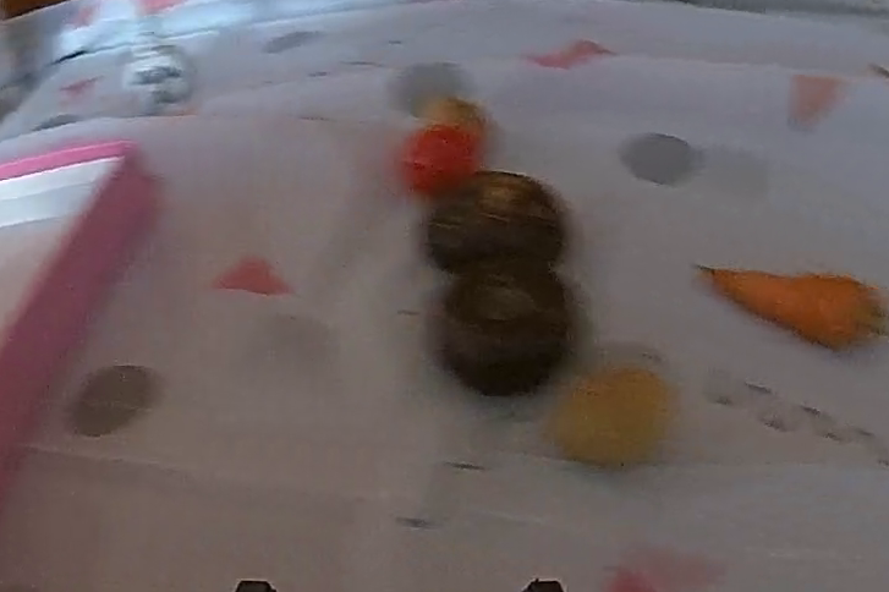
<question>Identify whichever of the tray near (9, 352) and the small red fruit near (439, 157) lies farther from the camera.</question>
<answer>small red fruit</answer>
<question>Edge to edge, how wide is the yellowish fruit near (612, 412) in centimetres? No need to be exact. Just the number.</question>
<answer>3</answer>
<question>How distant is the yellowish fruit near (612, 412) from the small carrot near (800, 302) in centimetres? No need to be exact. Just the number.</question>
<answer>8</answer>
